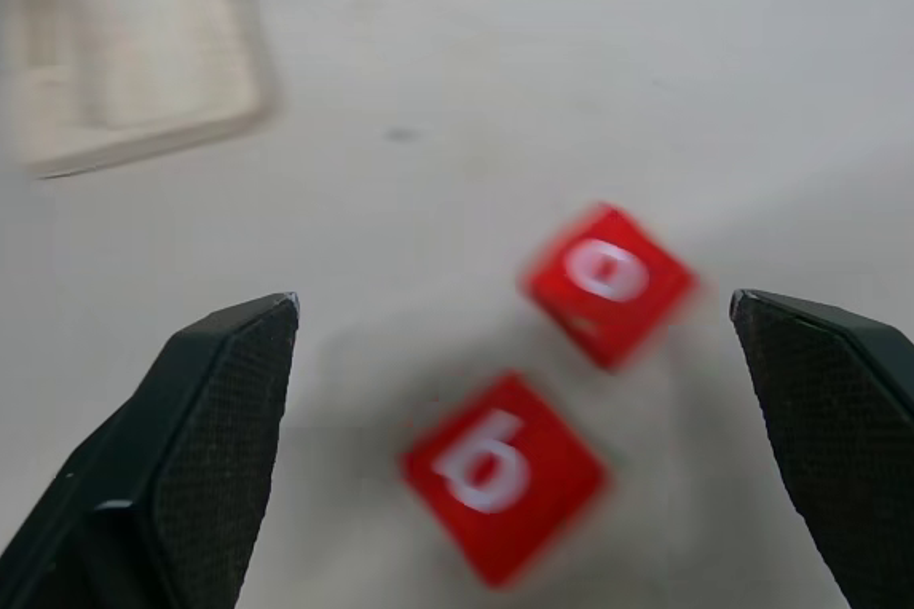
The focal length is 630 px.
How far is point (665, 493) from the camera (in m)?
0.123
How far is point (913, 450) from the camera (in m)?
0.063
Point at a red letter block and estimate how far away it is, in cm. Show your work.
Location: (608, 284)
Opposite edges: (563, 238), (653, 328)
Size in the image = √((653 − 563)² + (328 − 238)²) = 127 px
True size ≈ 2.9 cm
Depth = focal length × true size / size in the image = 630 × 2.9 / 127 = 14.4 cm
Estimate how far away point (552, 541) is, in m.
0.116
